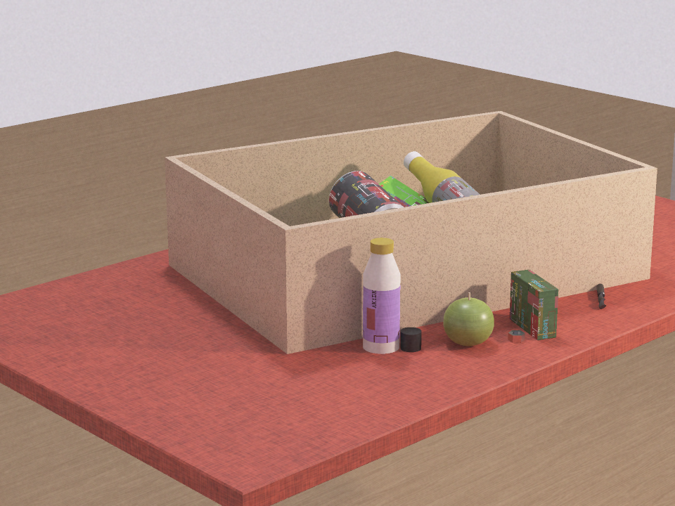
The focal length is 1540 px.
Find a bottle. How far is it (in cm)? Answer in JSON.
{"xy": [381, 299], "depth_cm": 198.0}
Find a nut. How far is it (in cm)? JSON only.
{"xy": [516, 336], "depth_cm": 203.6}
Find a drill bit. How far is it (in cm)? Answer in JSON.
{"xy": [600, 296], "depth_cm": 218.2}
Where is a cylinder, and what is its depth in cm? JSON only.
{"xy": [410, 339], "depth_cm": 200.3}
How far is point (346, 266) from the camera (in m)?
2.010
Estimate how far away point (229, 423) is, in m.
1.805
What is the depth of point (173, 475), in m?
1.732
